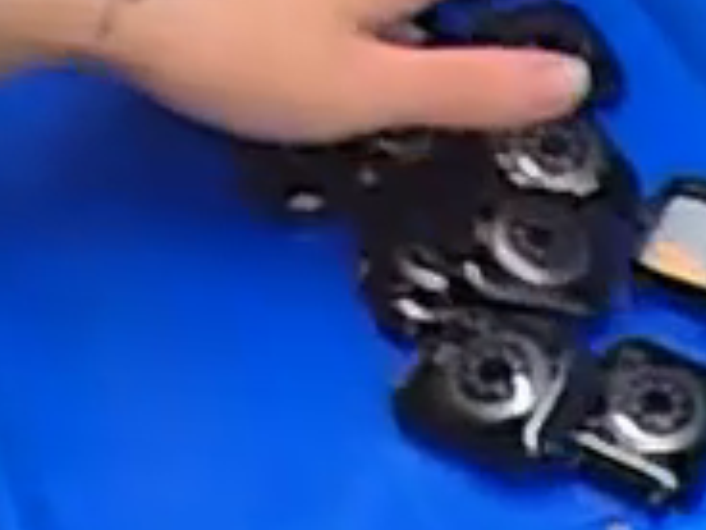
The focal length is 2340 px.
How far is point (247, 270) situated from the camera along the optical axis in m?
0.595

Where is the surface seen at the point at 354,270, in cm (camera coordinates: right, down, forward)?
(0.1, 0.1, 60.0)

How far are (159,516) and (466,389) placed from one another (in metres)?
0.076

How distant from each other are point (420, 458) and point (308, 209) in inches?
3.36

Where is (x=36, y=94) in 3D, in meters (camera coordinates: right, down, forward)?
(-0.081, -0.044, 0.616)

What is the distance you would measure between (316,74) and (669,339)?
0.108 metres

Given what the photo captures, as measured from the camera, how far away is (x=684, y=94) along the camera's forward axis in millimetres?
638

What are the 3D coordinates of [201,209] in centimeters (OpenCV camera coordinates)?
(-3.9, -1.4, 61.1)

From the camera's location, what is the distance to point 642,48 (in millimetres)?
641

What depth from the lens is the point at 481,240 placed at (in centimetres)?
58.4

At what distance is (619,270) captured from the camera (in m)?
0.590

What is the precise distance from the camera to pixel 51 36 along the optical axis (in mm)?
554

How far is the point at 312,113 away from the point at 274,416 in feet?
0.243

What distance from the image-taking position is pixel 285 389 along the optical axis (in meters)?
0.567

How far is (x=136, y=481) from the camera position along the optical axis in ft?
1.807

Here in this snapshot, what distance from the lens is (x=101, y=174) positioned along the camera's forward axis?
0.609 metres
